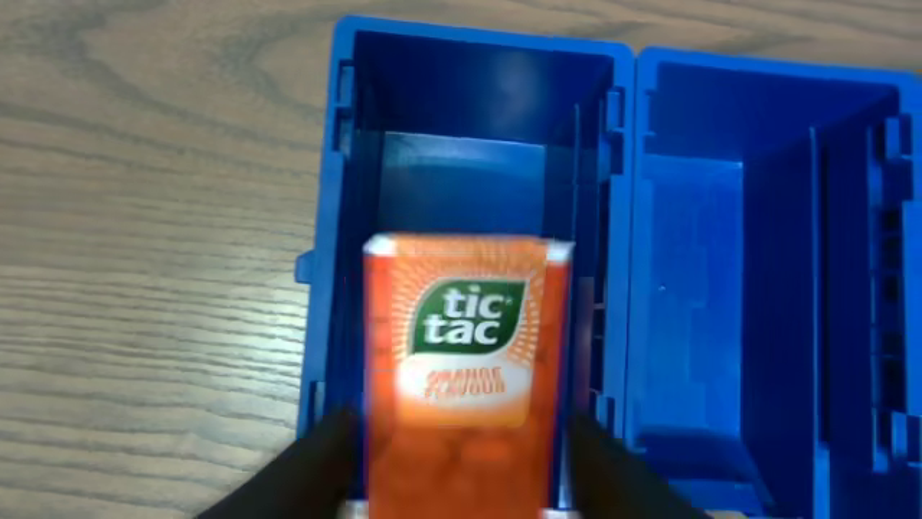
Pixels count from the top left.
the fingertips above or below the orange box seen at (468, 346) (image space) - Below
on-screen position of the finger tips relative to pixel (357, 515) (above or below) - Above
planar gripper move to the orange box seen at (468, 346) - Right by 0.003 m, up by 0.024 m
